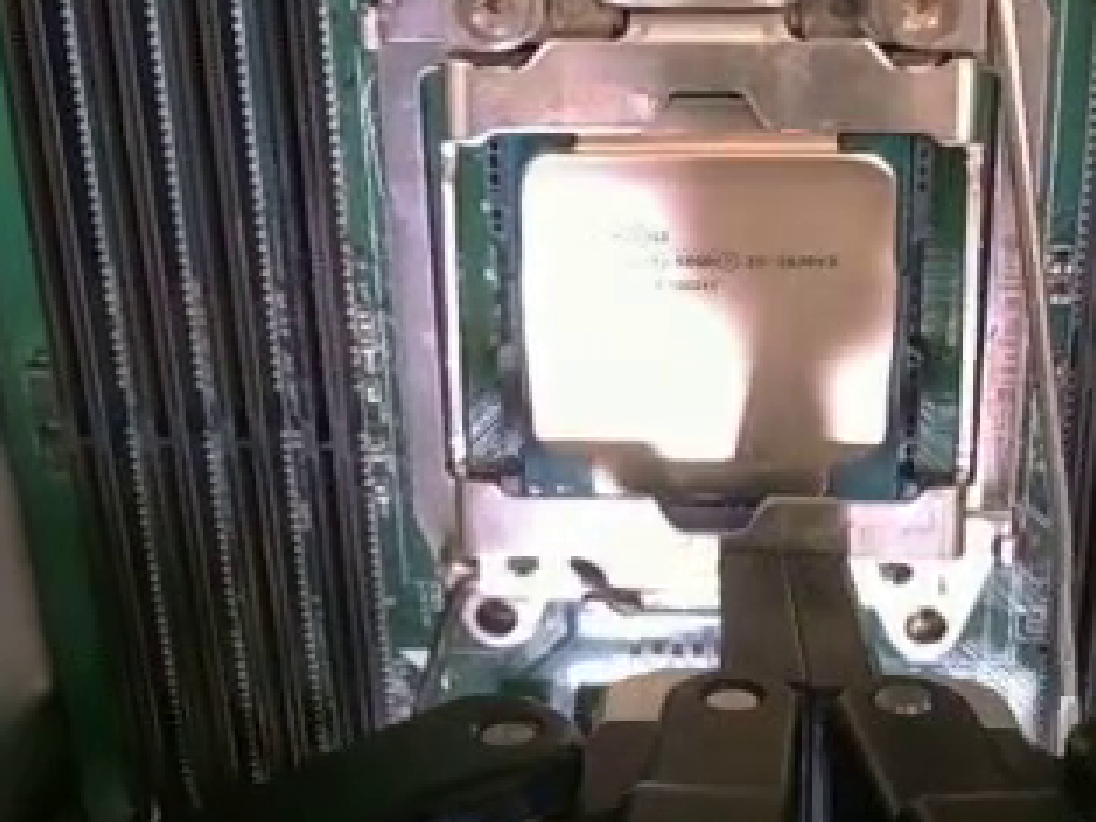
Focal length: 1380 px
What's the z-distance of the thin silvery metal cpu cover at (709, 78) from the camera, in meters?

around 0.150 m

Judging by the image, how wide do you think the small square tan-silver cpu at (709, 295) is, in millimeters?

around 42 mm

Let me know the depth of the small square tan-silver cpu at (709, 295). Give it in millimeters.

around 157 mm

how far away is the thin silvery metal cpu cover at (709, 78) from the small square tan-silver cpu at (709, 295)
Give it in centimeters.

around 2.5 cm

